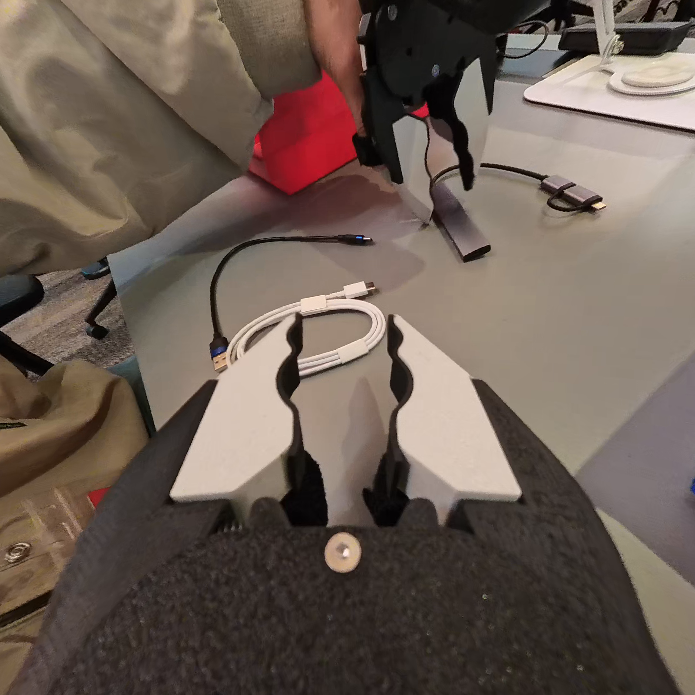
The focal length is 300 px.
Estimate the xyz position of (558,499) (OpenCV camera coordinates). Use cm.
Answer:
(4.3, 3.1, 6.1)

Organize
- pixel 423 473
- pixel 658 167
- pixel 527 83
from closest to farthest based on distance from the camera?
pixel 423 473
pixel 658 167
pixel 527 83

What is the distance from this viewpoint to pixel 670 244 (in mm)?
210

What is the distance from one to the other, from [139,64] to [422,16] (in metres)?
0.180

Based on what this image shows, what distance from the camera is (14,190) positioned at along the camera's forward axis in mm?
199

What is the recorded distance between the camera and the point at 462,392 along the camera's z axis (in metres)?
0.088

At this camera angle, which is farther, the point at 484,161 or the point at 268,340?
the point at 484,161

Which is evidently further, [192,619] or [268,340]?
[268,340]

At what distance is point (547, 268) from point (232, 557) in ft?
0.837

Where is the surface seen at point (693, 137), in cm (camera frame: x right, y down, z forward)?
(31.4, -19.0, 27.0)

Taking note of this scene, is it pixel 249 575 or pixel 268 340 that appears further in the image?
pixel 268 340

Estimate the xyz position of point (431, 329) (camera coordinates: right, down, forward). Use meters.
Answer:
(0.059, -0.012, 0.210)

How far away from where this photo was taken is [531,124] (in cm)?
34.1

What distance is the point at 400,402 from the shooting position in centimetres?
10.7

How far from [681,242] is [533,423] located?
0.182m

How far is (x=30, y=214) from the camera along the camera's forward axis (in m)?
0.209

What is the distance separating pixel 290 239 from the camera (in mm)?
303

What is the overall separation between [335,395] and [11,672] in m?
0.213

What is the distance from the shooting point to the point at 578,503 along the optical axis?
60 mm

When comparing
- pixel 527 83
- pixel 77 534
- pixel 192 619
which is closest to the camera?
pixel 192 619

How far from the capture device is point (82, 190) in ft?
0.746

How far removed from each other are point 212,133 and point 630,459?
0.344 meters

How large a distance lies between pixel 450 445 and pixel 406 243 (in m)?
0.229
